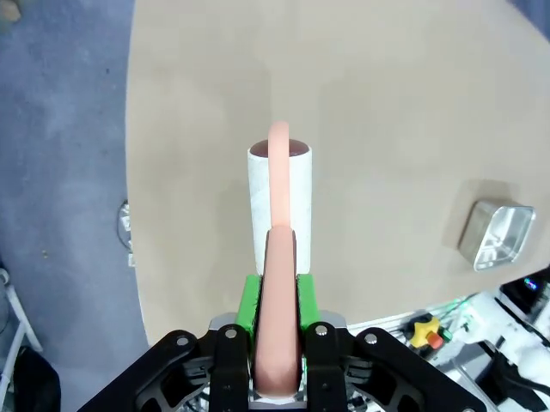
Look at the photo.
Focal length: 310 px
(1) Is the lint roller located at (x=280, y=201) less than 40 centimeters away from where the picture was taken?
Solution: Yes.
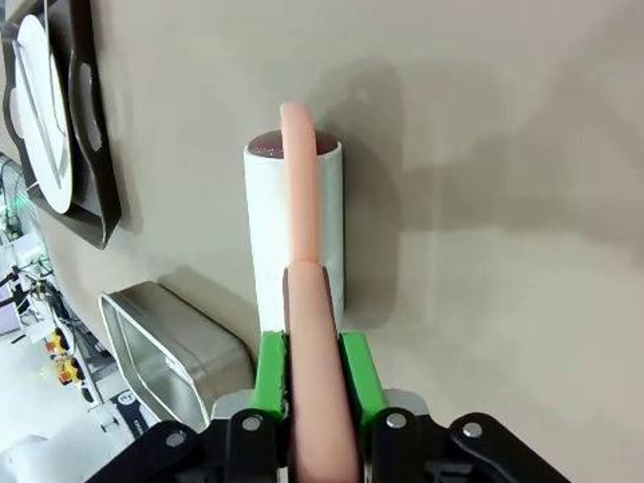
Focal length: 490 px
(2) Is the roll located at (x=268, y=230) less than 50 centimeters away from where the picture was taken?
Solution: Yes.
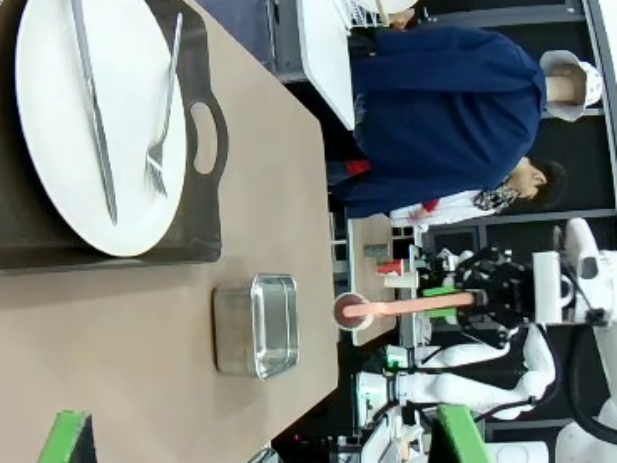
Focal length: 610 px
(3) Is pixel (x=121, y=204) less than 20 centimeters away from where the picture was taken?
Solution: No.
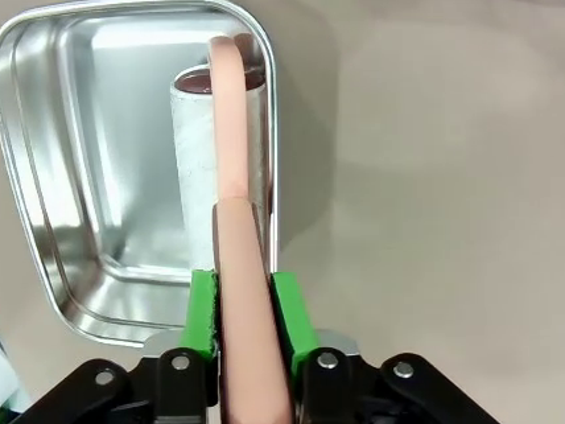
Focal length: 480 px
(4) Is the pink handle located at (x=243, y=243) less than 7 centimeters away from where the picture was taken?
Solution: No.
